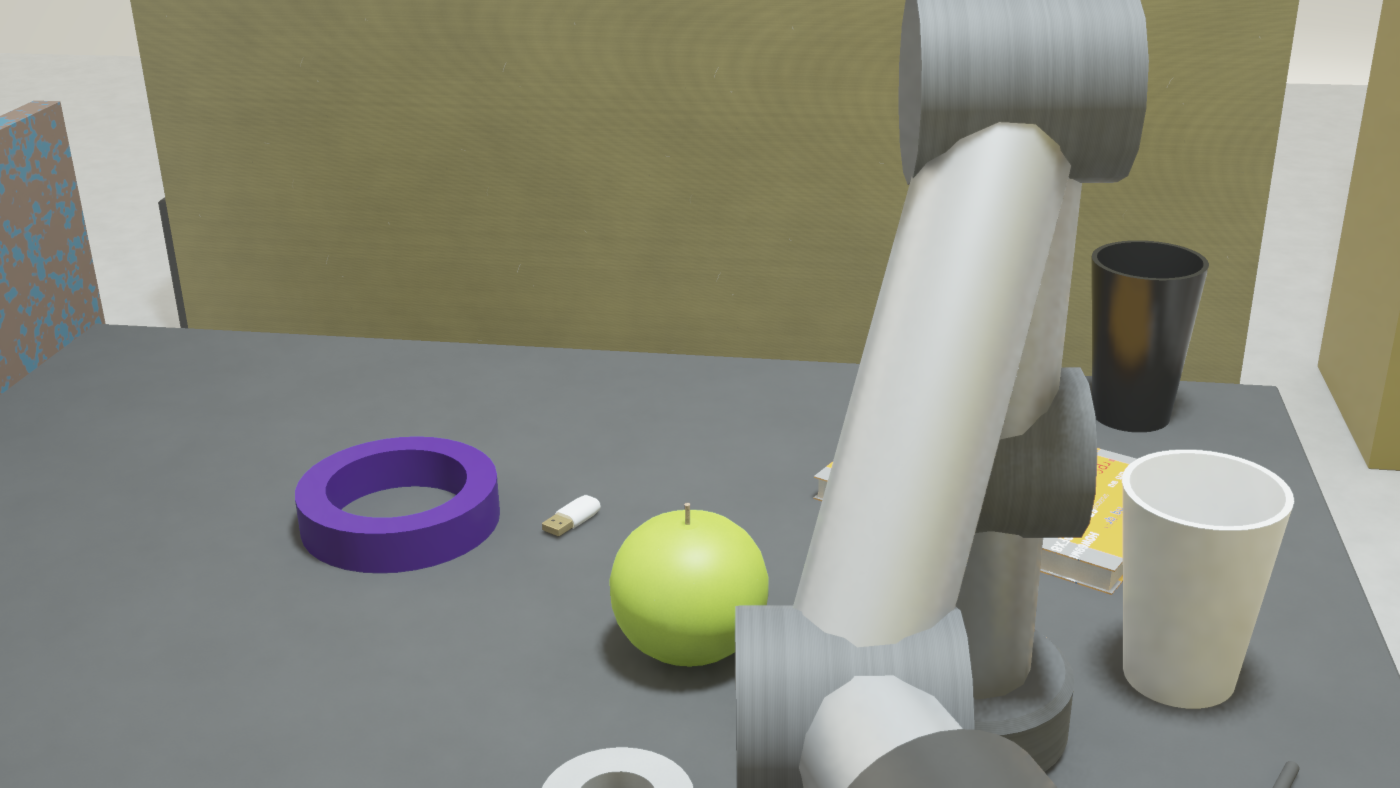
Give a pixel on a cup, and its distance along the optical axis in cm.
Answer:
[1141, 329], 87.0 cm

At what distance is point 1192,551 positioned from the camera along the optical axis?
622mm

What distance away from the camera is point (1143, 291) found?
0.858m

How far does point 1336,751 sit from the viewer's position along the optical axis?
0.637m

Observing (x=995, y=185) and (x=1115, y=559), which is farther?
(x=1115, y=559)

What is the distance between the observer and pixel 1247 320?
3.639 feet

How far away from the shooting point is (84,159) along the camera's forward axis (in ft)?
14.101

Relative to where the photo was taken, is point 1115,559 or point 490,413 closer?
point 1115,559

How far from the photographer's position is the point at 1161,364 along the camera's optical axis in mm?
881

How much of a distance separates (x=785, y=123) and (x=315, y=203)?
383 mm

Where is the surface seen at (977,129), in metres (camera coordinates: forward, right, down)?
(0.498, 0.092, -0.088)

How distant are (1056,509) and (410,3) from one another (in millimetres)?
723

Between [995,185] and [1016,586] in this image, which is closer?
[995,185]

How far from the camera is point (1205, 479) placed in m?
0.676

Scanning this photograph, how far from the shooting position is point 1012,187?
19.47 inches

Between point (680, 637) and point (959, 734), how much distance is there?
25.9cm

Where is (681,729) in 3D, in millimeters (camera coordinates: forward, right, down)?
(658, -8, 147)

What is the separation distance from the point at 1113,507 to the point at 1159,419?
12.9 cm

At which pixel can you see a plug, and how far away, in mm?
(571, 515), 809 mm
